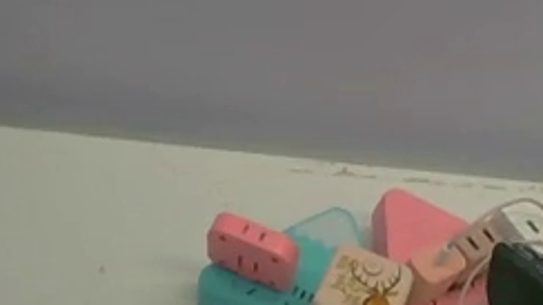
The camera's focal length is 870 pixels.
Query: If a gradient fades the image to black at its bottom edge, which of the pink block at (241, 246) or the beige cube at (361, 297) would be dimmed more?
Result: the beige cube
Query: If someone pokes the left side of the beige cube at (361, 297) from the camera's perspective, does it slide closer or farther with respect to the pink block at (241, 246)?
Result: farther
Query: Moving sideways at a steady speed, the beige cube at (361, 297) would exit the picture quickest by heading which way, left or right?
Result: right
